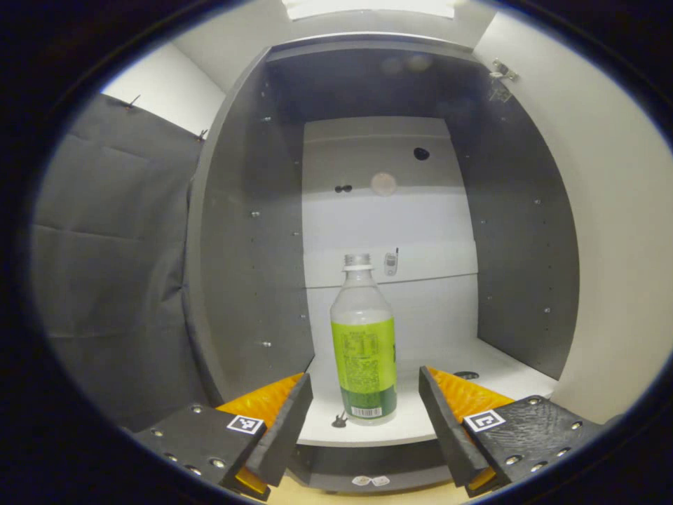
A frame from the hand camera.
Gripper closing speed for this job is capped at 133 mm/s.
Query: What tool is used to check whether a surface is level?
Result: A spirit level
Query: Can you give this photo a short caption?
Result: Gripper facing a bottle in a cabinet
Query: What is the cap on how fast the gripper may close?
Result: The gripper's closing speed is capped at 133 mm/s.
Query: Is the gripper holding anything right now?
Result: No, its jaws are open and it isn't holding anything.
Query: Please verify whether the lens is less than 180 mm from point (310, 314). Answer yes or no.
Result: no
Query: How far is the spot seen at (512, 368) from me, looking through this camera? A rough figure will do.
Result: 220 mm
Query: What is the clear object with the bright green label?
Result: It is a plastic bottle.
